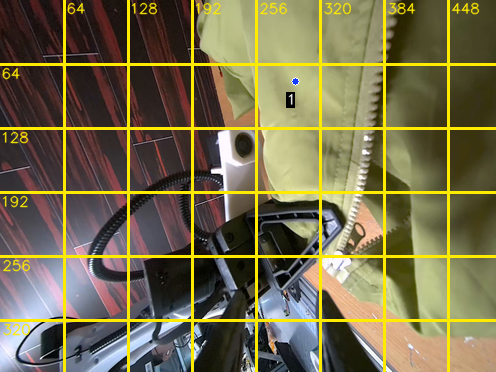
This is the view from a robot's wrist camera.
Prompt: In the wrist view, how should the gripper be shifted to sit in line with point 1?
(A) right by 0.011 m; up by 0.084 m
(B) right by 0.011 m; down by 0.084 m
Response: A

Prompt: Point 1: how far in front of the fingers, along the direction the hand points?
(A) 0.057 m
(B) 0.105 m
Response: A

